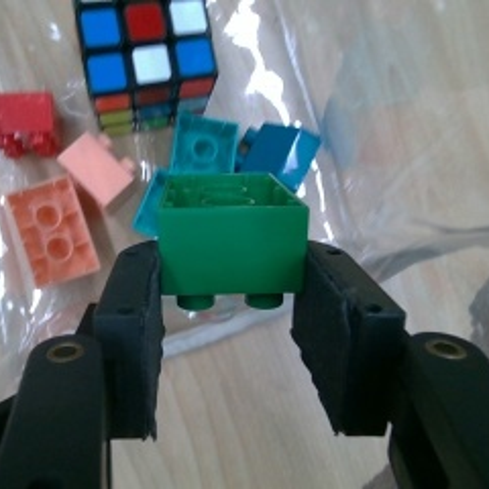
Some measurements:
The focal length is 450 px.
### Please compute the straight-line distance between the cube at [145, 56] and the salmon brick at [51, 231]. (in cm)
8.9 cm

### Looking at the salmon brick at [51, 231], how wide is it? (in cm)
3.0 cm

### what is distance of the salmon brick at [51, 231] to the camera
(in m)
0.208 m

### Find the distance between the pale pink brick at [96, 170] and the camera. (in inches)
8.0 in

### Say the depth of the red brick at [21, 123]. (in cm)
19.9 cm

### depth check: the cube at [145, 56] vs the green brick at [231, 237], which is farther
the cube

